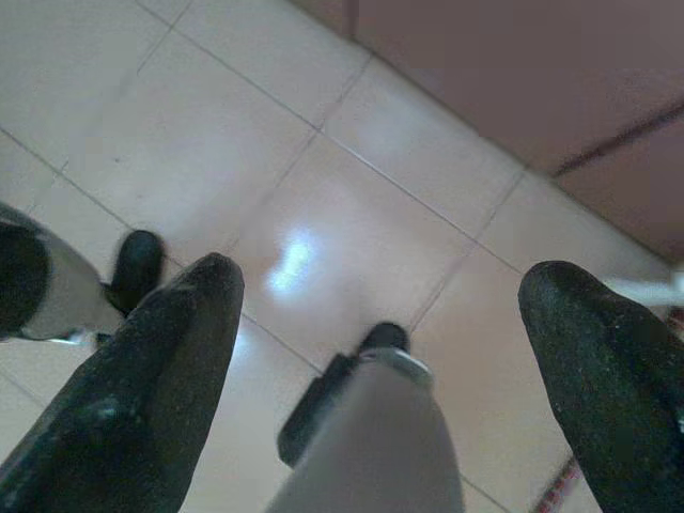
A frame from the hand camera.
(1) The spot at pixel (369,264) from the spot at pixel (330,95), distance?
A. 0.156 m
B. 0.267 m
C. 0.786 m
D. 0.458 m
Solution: B.
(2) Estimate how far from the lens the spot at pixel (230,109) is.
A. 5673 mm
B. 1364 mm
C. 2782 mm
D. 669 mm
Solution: D.
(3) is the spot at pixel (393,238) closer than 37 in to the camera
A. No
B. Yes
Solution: B.
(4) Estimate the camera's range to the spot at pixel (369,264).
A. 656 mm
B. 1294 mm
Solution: A.
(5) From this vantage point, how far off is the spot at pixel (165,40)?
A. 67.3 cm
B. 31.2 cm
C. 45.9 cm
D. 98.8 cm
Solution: A.
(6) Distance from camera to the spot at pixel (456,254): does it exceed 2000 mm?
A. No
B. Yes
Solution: A.
